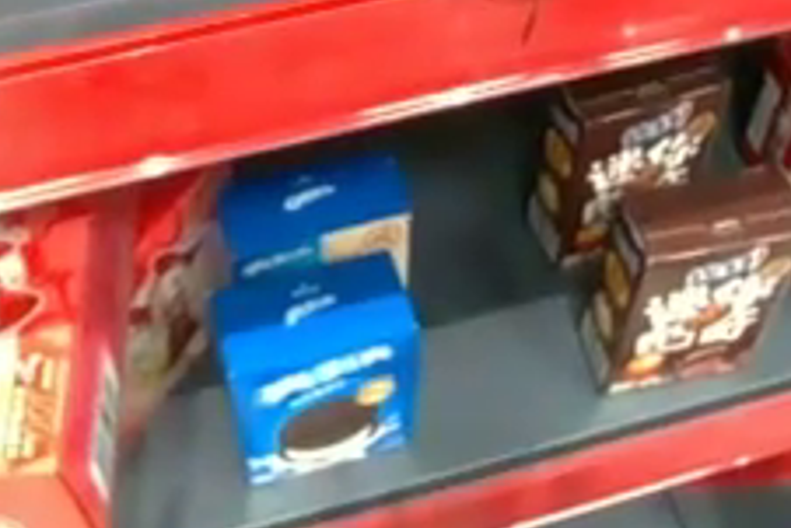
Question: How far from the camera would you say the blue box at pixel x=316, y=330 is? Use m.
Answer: 0.559 metres.

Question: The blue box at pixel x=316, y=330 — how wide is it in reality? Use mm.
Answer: 97 millimetres.

